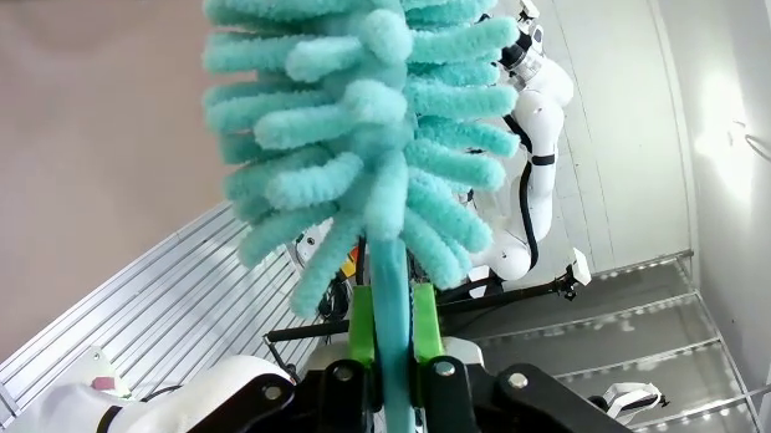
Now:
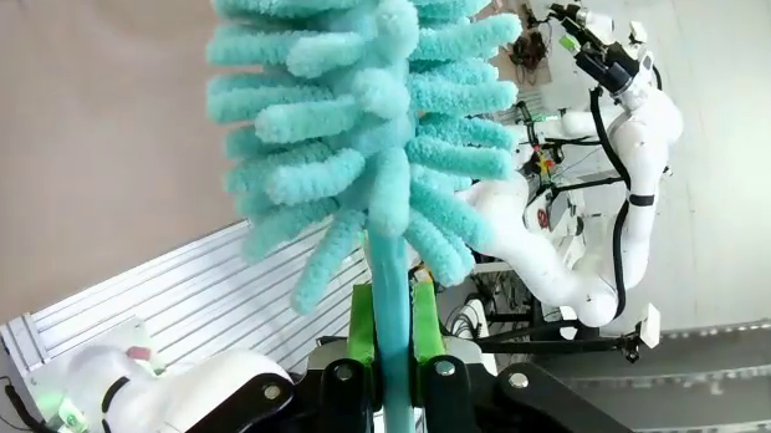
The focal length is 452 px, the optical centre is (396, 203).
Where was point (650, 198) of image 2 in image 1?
[551, 157]
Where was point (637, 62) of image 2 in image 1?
[529, 36]
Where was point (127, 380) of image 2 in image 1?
[118, 408]
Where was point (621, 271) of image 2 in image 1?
[530, 226]
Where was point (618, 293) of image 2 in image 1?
[530, 246]
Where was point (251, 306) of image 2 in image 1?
[195, 315]
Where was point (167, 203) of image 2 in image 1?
[112, 223]
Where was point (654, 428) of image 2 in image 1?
[575, 371]
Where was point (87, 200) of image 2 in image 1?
[37, 233]
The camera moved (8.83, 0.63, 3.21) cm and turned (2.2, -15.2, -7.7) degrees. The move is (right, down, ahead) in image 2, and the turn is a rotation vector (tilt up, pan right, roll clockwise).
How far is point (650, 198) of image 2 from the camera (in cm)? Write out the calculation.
Match in image 1: (551, 157)
Lens distortion: too large to triangulate
Depth by eye ~ 82.6 cm
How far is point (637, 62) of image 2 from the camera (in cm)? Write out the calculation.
Match in image 1: (529, 36)
Lens distortion: too large to triangulate
Depth by eye ~ 78.4 cm
